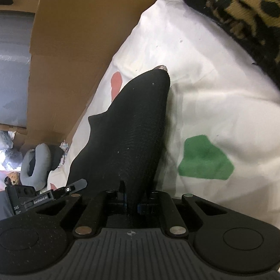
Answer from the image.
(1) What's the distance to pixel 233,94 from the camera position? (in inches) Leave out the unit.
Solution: 4.4
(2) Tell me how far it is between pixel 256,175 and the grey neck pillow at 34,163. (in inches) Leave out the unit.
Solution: 35.5
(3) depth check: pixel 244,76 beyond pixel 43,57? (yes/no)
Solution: no
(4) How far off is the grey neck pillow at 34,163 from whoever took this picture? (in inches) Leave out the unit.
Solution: 28.3
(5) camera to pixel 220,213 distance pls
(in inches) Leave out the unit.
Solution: 2.6
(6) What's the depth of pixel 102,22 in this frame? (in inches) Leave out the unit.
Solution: 9.6
